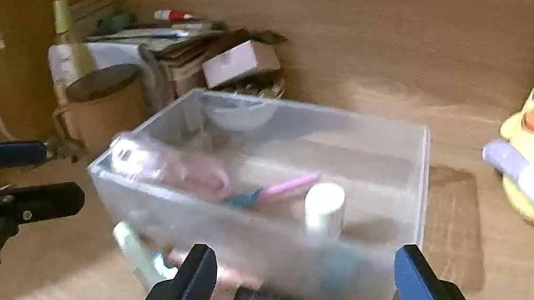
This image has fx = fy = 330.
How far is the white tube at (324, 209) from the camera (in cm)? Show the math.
True size ~ 2.9 cm
Opposite edges: (304, 208), (344, 210)
Apparent size = sqrt((344 - 304)**2 + (210 - 208)**2) = 40 px
Distance from the camera = focal length * true size / apparent size = 330 * 2.9 / 40 = 23.9 cm
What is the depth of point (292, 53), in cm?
40.6
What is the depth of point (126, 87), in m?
0.300
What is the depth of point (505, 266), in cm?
24.0
